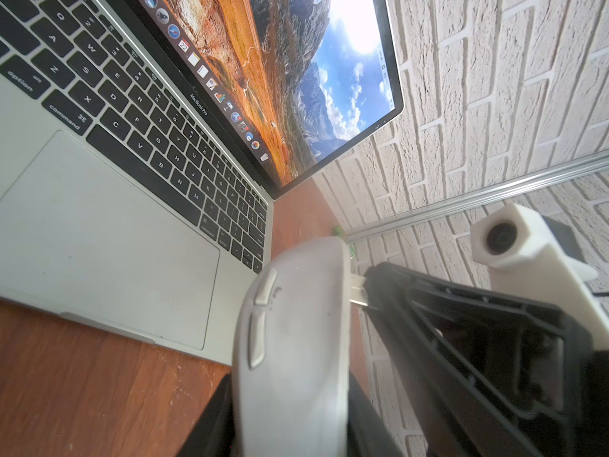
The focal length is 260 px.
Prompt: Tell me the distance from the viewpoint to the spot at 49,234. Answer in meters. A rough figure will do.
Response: 0.13 m

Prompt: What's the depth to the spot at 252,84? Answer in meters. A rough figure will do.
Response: 0.28 m

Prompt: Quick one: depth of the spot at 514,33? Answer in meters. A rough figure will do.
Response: 0.47 m

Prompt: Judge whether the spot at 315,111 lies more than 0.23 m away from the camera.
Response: yes

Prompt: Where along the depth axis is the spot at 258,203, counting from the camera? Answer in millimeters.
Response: 338 mm

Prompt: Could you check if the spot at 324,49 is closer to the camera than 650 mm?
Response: yes

